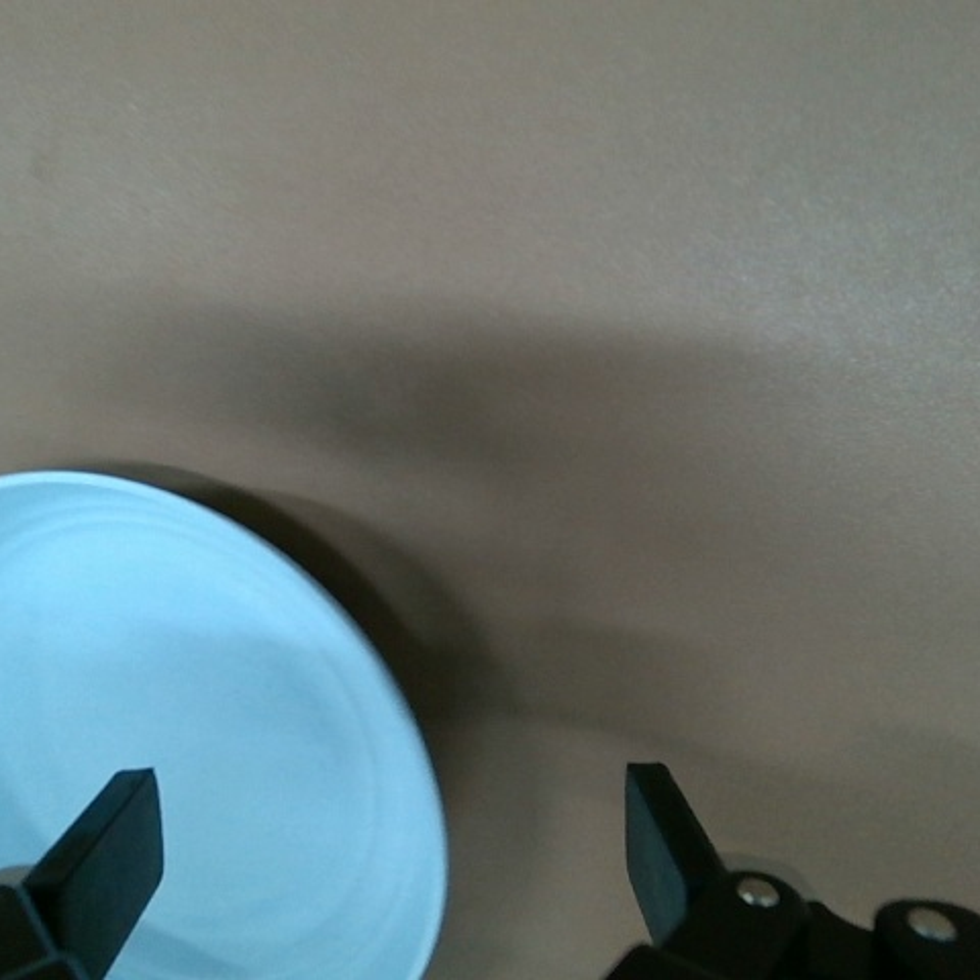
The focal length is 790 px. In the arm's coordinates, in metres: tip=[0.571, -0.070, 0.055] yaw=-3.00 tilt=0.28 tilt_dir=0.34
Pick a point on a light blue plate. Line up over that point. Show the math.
Light blue plate: at (54, 631)
Spot straight below the gripper: (465, 669)
Offset right in the picture ≈ -0.133 m
Offset up in the picture ≈ 0.001 m
Picture right, in the arm's axes = (cos(yaw), sin(yaw)) = (cos(-3.00), sin(-3.00)) = (-0.990, -0.141)
Picture up, in the arm's axes = (-sin(yaw), cos(yaw)) = (0.141, -0.990)
Move = offset right × picture right + offset up × picture up = -0.133 × (-0.990, -0.141) + 0.001 × (0.141, -0.990) = (0.132, 0.018) m
Target = tip + move = (0.571, -0.070) + (0.132, 0.018) = (0.703, -0.052) m
Distance to move = √(0.132² + 0.018²) = 0.133 m
Lined up already (within 0.02 m)? 0.133 ≥ 0.02, so no
